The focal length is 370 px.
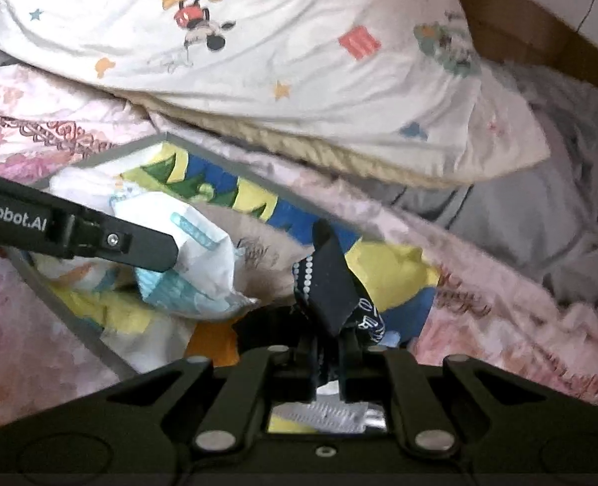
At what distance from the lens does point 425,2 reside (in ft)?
1.572

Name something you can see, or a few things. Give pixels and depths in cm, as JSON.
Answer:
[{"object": "pink floral bedspread", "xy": [505, 332], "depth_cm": 34.3}, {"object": "packet", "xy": [191, 257], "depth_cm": 15.7}]

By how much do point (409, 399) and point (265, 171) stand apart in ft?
1.294

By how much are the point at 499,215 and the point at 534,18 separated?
0.921 metres

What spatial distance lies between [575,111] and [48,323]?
959mm

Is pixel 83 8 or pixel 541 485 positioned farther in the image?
pixel 83 8

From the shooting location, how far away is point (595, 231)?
41.3cm

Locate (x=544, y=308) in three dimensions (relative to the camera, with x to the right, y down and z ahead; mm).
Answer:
(320, 85, 405)

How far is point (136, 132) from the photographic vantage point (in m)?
0.457

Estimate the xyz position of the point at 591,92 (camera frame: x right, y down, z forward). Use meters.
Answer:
(0.776, -0.416, 0.708)

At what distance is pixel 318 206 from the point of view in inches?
16.31

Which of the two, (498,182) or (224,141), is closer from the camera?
(498,182)

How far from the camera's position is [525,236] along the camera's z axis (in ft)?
1.348

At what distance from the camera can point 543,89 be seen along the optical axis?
2.135 ft

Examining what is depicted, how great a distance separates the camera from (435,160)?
39.7 cm

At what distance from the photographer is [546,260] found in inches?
16.14

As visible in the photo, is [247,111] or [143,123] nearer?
[247,111]

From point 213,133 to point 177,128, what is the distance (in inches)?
2.10
